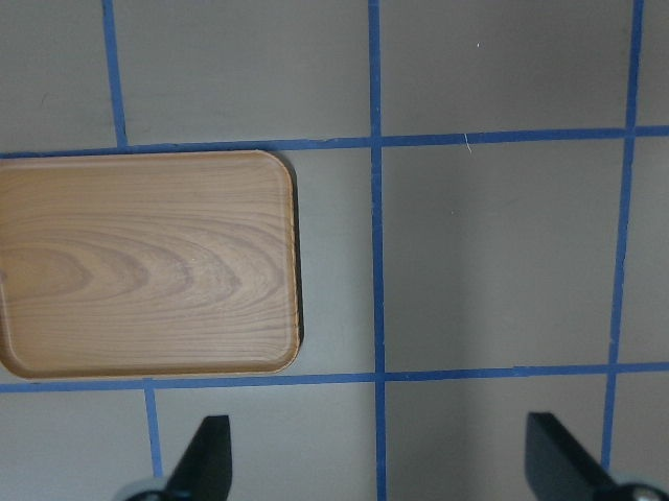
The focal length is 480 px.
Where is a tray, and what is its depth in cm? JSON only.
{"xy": [147, 265], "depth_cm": 48.0}
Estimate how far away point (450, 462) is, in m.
0.520
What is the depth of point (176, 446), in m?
0.517
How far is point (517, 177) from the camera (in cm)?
46.5
